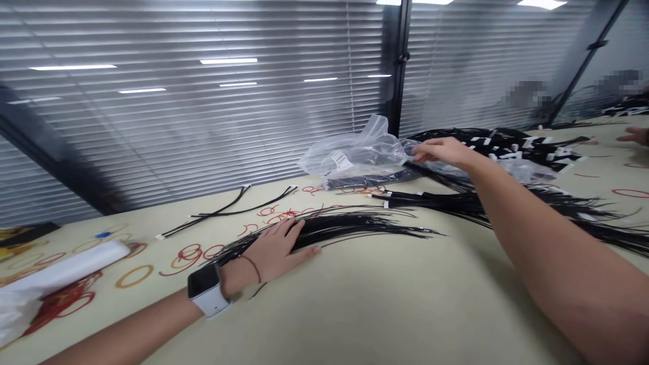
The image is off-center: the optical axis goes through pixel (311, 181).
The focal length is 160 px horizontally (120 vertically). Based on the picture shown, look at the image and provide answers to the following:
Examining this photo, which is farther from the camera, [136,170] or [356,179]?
[136,170]

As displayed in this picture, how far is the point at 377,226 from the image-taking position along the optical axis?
0.28m

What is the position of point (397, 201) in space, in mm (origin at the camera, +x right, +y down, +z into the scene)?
(190, 59, 354)

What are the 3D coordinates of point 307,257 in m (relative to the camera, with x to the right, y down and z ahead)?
(-0.007, 0.151, 0.240)

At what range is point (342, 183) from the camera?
46.0cm

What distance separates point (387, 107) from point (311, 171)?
432 millimetres

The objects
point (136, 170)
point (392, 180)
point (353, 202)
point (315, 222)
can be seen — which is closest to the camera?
point (315, 222)

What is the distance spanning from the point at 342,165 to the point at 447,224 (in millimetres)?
281

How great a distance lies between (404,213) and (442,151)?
0.545 feet

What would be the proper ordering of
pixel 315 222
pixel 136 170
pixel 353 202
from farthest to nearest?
pixel 136 170 > pixel 353 202 > pixel 315 222

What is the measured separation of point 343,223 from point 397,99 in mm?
617

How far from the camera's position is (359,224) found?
0.29m

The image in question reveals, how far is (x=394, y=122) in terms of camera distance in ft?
2.06

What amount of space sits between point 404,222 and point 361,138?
0.949 ft

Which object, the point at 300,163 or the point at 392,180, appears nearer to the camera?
the point at 392,180

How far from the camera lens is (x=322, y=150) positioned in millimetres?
516

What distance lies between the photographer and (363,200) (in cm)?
38.1

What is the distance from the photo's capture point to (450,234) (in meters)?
0.25

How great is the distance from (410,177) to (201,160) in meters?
0.66

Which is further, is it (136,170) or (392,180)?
(136,170)

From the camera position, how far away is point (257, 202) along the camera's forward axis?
0.45 meters

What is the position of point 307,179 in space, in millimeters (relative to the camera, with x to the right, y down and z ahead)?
(-16, -8, 540)

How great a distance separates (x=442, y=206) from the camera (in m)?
0.32
